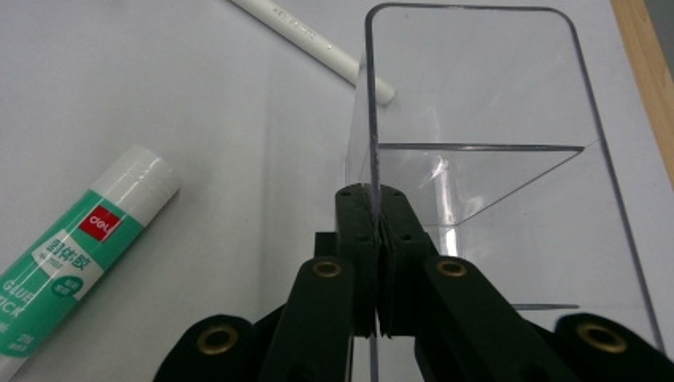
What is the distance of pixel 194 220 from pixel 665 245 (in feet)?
1.034

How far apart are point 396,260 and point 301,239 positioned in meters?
0.103

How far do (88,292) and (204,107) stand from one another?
0.099 meters

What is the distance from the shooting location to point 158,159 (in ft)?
0.462

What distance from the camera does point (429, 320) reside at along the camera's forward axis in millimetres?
69

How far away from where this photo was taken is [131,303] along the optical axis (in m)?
0.144

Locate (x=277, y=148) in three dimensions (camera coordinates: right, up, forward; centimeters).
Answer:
(-3.1, 2.2, 18.4)

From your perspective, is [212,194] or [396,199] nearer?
[396,199]

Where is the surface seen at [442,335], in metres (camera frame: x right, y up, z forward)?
(0.019, -0.026, 0.062)

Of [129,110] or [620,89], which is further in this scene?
[620,89]

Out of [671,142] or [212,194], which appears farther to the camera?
[671,142]

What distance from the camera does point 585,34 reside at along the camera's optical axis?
0.989ft

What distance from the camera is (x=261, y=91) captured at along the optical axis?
0.630 feet

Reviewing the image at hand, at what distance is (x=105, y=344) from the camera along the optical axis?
137 mm

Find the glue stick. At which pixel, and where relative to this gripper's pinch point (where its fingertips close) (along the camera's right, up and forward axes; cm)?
(80,255), offset (-10.1, -1.7, 1.1)

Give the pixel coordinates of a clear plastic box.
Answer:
(485, 159)

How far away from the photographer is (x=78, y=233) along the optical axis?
0.124m

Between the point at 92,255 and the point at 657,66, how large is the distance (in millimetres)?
501

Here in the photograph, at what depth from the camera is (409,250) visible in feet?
0.247
